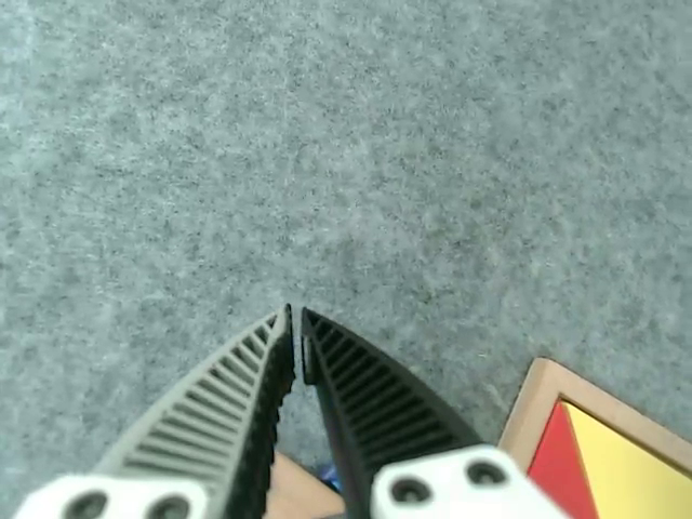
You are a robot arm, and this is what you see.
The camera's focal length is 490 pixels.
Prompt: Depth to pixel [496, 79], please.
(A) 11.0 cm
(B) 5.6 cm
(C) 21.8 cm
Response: C

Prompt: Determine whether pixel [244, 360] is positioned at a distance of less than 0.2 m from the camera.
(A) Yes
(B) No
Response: A

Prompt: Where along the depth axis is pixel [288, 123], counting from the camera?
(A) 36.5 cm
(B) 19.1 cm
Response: B

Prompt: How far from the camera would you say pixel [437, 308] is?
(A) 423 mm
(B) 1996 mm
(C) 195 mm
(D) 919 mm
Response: C

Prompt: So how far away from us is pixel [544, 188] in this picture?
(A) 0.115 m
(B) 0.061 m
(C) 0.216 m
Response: C

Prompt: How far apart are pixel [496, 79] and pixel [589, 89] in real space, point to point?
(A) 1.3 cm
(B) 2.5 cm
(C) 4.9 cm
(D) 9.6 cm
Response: C

